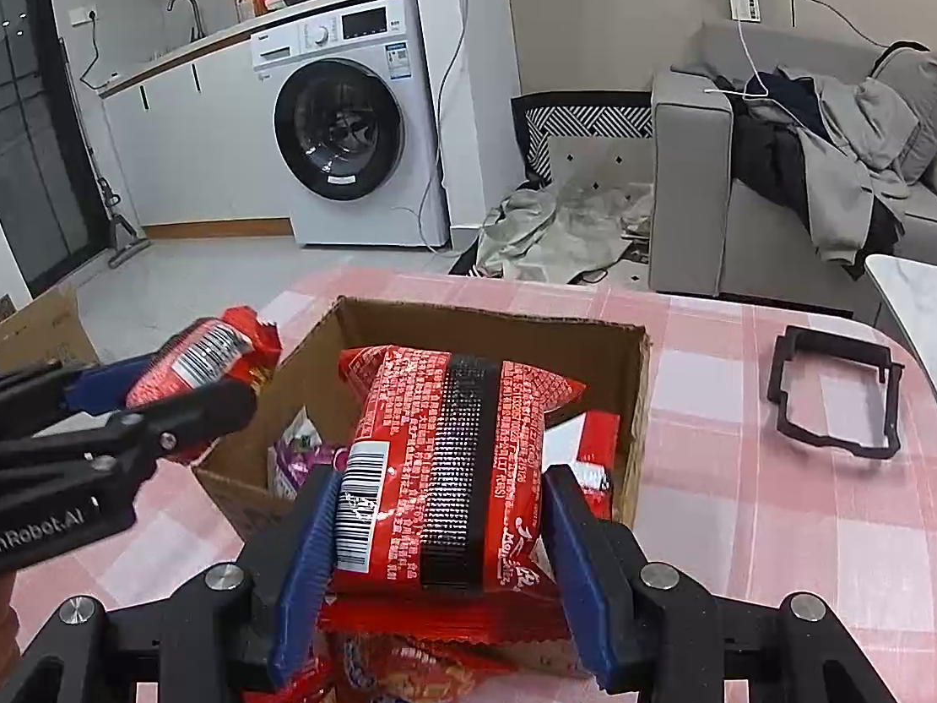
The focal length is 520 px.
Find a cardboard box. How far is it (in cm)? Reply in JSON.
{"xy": [46, 329], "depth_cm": 133.9}
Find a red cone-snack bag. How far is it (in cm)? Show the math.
Pixel: (441, 493)
Edge pixels: (342, 488), (540, 501)
Apparent size = sqrt((540 - 342)**2 + (501 - 488)**2) = 198 px
Actual size ~ 4.5 cm
Depth = focal length * actual size / apparent size = 520 * 4.5 / 198 = 11.8 cm
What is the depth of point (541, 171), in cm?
258.1
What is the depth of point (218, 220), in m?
2.552
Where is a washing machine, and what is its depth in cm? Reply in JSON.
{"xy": [347, 78], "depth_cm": 177.3}
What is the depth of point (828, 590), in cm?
24.3
